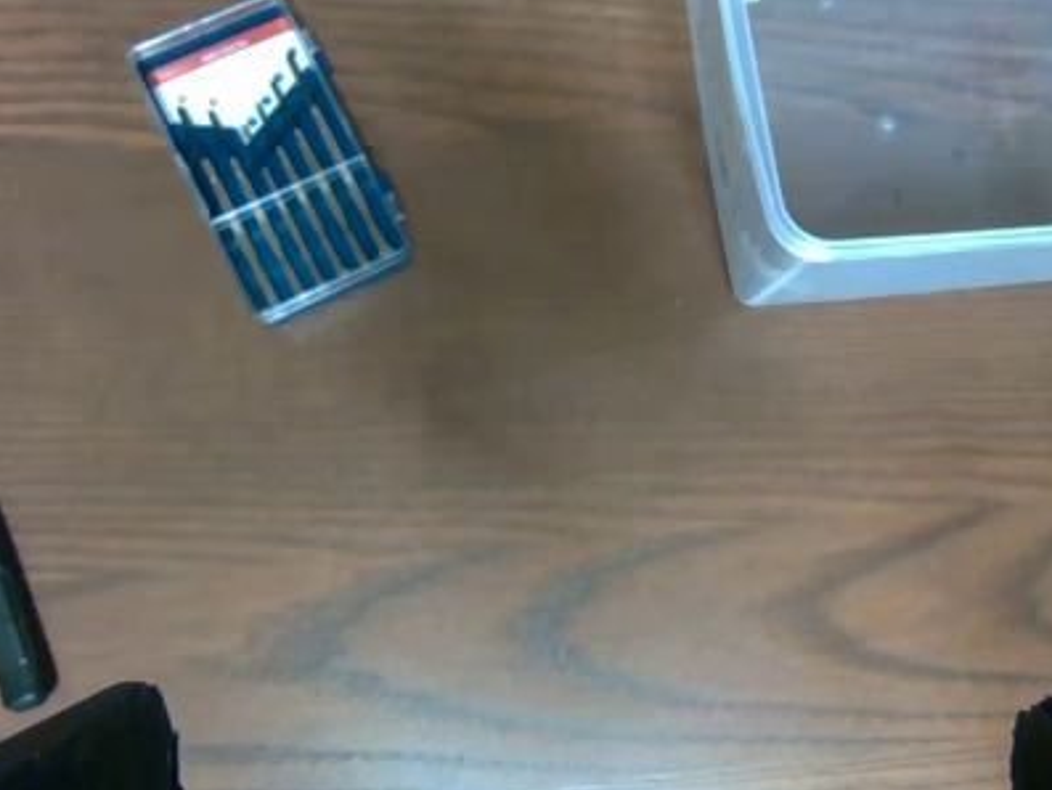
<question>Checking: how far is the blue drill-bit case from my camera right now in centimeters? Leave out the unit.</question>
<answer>35.6</answer>
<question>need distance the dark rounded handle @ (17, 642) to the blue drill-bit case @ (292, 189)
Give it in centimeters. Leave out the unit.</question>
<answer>20.6</answer>
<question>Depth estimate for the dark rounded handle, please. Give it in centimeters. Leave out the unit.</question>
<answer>32.3</answer>
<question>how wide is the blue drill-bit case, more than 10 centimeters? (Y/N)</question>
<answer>N</answer>
